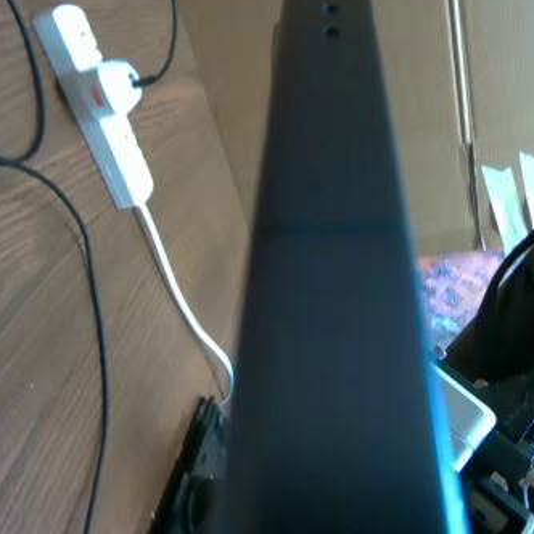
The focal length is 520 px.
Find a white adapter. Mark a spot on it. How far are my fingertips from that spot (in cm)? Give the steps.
Where the fingertips would meet: pixel (329, 430), depth: about 9.5 cm
White adapter: pixel (95, 81), depth: about 49.6 cm
Ahead = object depth - fingertip depth = 49.6 - 9.5 = 40.1 cm
Right of the fingertips: about -22.7 cm
Down from the fingertips: about -19.0 cm
Total distance = sqrt(ahead^2 + right^2 + down^2) = sqrt(40.1^2 + (-22.7)^2 + (-19.0)^2) = 49.8 cm
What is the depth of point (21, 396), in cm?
40.1
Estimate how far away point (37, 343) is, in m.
0.426
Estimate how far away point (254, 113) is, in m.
0.907
